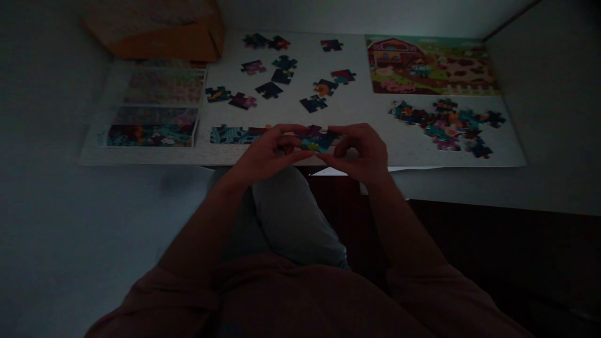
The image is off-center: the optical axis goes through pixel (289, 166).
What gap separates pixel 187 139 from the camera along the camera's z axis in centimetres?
28.0

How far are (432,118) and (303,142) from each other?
0.312 metres

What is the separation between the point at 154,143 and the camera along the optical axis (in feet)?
0.908

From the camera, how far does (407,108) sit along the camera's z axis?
31.5cm

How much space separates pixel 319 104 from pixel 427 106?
241 millimetres

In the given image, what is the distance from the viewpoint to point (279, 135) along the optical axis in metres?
0.221

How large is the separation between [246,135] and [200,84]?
7.27 inches

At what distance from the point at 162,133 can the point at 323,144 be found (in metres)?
0.308

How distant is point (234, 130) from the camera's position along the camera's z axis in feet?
0.957

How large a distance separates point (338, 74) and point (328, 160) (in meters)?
0.290

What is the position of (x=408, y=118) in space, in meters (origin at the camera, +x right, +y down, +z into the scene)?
(0.255, -0.138, 0.312)

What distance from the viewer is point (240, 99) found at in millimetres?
306

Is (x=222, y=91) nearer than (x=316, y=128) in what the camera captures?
No

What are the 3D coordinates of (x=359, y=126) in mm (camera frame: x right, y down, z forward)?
(97, -76, 206)

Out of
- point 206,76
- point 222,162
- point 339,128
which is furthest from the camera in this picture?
point 206,76

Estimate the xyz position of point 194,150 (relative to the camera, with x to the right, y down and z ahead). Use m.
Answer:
(-0.188, -0.044, 0.283)

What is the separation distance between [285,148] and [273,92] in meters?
0.182

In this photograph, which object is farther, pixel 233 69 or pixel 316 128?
pixel 233 69

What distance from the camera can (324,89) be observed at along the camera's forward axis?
0.322 metres

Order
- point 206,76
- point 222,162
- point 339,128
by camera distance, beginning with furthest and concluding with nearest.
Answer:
1. point 206,76
2. point 222,162
3. point 339,128

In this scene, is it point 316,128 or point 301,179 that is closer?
point 316,128

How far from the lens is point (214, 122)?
0.964ft

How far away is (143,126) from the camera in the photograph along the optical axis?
27.8cm
